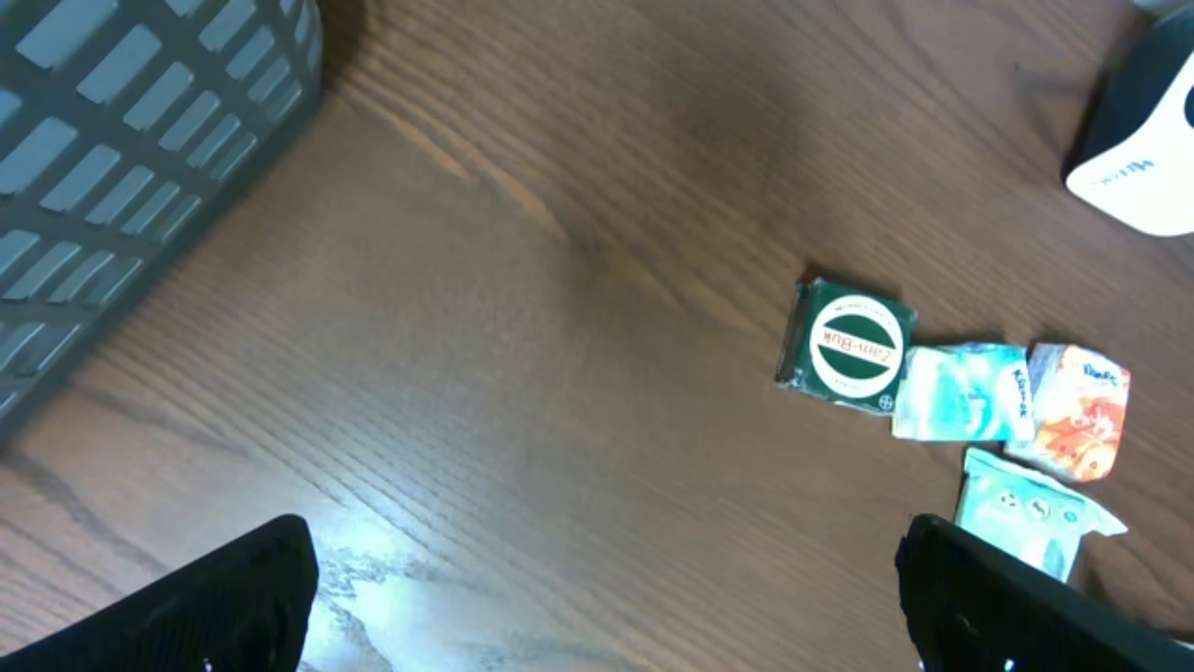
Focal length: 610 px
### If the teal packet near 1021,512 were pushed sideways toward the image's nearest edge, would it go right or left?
right

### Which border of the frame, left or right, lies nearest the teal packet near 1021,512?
right

